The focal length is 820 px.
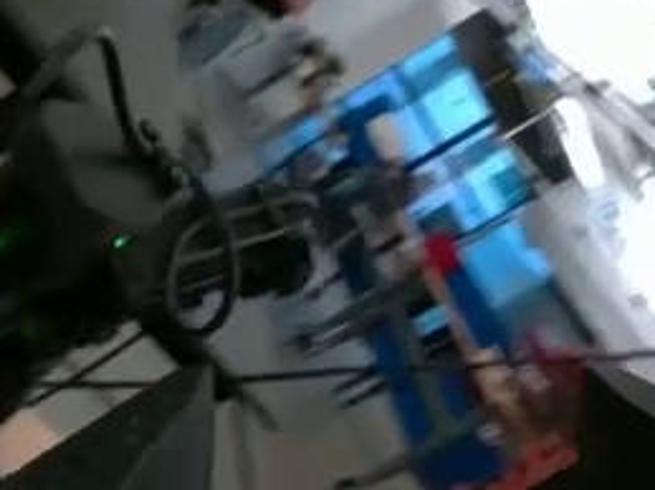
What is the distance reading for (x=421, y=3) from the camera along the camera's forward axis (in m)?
4.537

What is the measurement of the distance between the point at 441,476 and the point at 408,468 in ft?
0.481

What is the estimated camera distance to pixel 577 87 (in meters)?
4.484

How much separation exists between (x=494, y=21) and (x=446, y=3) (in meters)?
0.281

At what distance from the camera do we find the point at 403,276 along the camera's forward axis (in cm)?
427.5

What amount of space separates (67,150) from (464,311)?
3.957m

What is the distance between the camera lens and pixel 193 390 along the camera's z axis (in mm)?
95

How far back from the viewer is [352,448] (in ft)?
13.087

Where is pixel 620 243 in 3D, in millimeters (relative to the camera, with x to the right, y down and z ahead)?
(1593, -5, 4445)

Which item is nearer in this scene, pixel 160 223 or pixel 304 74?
pixel 160 223

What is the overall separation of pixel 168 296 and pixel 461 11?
14.554 ft

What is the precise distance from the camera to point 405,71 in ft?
14.905

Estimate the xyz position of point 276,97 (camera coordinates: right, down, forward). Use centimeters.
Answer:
(-27.8, -80.7, 451.9)

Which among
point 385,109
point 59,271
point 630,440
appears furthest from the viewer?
point 385,109

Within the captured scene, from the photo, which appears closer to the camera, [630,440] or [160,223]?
[630,440]

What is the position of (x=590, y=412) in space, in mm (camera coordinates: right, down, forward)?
(34, 22, 104)

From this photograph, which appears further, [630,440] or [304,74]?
[304,74]

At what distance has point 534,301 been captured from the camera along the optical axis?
174.02 inches

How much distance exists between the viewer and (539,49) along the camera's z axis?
4.516 metres

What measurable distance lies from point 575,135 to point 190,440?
4660mm

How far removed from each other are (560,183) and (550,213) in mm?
176

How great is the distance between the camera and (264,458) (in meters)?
3.229

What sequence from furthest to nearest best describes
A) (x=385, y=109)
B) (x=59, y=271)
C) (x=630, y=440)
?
(x=385, y=109) → (x=59, y=271) → (x=630, y=440)
